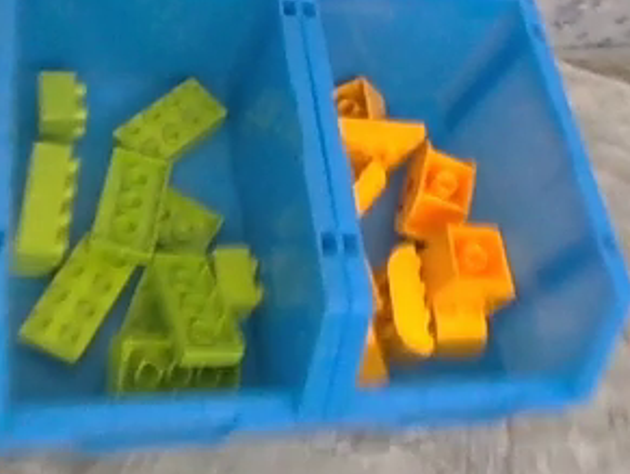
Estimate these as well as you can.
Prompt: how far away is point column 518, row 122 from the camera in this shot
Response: 50.3 cm

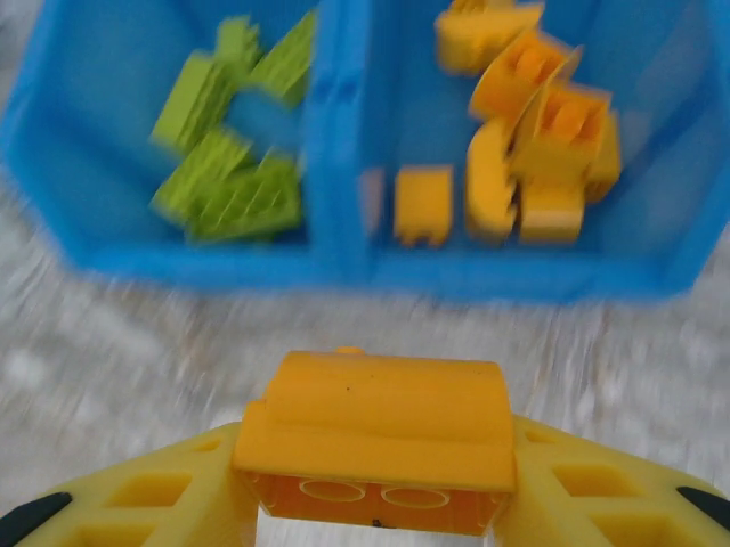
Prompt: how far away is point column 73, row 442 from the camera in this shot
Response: 26.7 cm

